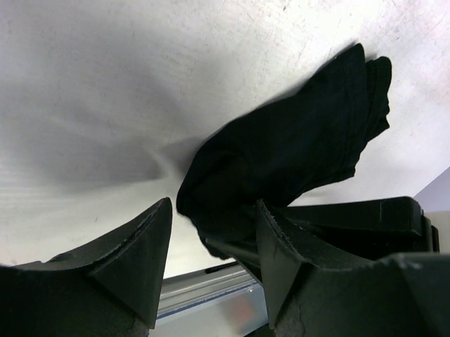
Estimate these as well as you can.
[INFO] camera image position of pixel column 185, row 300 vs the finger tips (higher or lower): lower
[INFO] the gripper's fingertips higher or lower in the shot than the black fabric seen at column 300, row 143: lower
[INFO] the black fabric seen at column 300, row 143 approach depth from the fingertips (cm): 5.2
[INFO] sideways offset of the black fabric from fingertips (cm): right by 5.6
